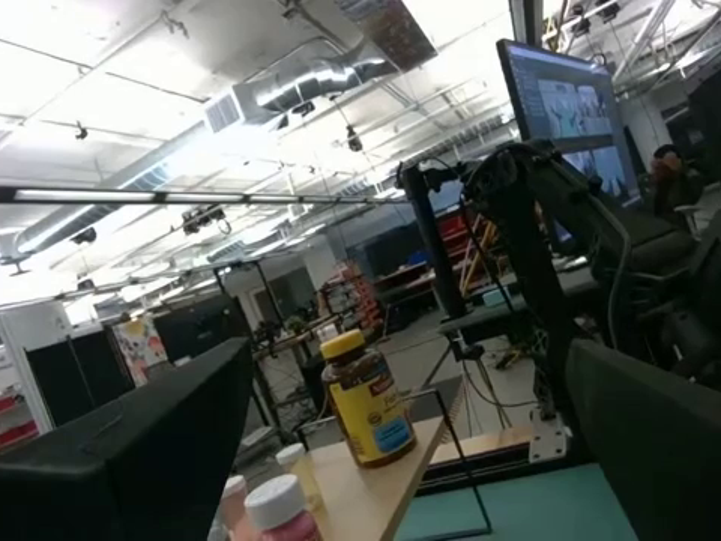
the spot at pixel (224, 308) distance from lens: 3.8 m
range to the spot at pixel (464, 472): 0.7 m
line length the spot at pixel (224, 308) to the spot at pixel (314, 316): 0.8 m
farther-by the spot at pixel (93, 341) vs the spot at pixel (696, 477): 3.8 m
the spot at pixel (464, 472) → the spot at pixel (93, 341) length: 3.8 m
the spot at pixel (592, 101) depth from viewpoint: 1.2 m
